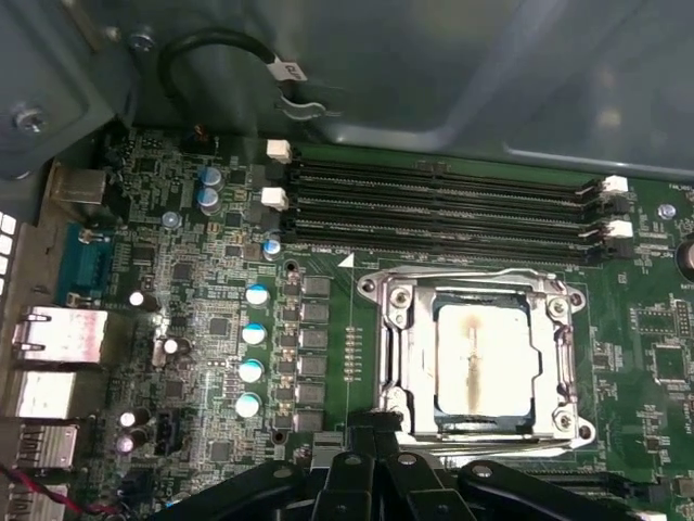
(1) Checking: how far is the spot at 233,245 from the cpu located at 483,352? Report lengths in millimetres.
Solution: about 111mm
(2) I wonder if the spot at 572,20 is further away from the camera than the spot at 464,200. Yes or no?
Solution: no
(3) The cpu located at 483,352 closer than 95mm to the lens? Yes or no?
Solution: no
(4) What depth does the camera see the spot at 233,245 at? Report lengths in millimetres.
Solution: about 178mm
(5) What's the depth of the spot at 100,495 in this frame? Report lengths in millimetres.
Solution: about 152mm
(6) Find the depth of the spot at 256,113. Report lengths in millimetres.
Solution: about 175mm
(7) Is the distance from the camera to the spot at 675,87 smaller than the distance from the camera to the spot at 592,253? Yes or no?
Solution: yes
